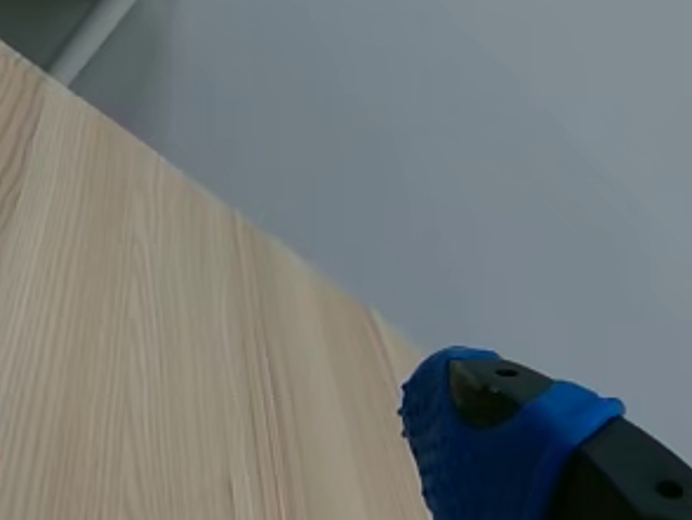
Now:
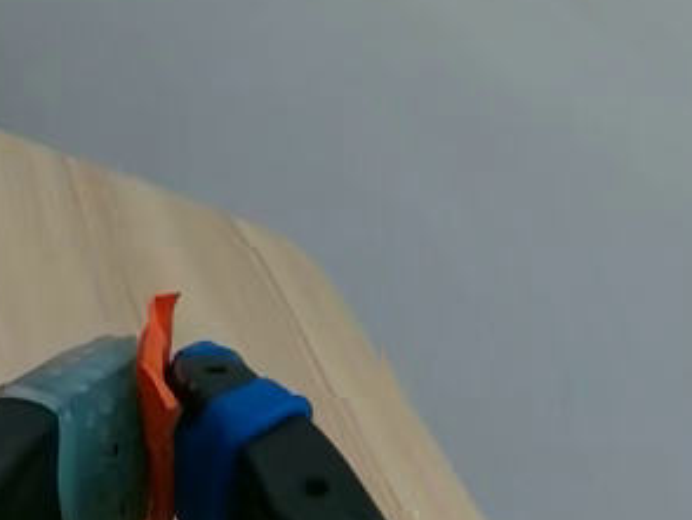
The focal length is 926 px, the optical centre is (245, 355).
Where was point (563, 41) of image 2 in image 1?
out of view
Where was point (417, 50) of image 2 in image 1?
[575, 202]
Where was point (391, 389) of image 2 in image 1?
out of view
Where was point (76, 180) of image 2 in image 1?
[238, 237]
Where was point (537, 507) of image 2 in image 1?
out of view
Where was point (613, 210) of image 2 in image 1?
out of view
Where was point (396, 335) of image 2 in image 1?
hidden
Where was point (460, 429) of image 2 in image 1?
out of view
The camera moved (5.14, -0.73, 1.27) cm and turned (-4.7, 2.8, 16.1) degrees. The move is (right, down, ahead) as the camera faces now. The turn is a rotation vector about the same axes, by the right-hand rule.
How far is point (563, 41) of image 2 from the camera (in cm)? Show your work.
In image 1: out of view, so can't triangulate
Depth by eye: about 85.5 cm
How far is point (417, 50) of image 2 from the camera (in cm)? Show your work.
In image 1: (575, 202)
Lens distortion: small
With the camera's turn undone = (575, 202) rotated by (4.7, -2.8, -16.1) degrees = (466, 46)
Shift in x = 466 - 417 = 49 px
Pixels from centre = 466 - 245 = 221 px
Depth = (focal length * move right - pixels from centre * move ahead) / shift = (926 * 5.14 - 221 * 1.27) / 49 = (4759.64 - 280.67) / 49 = 4478.97 / 49 = 91.4 cm
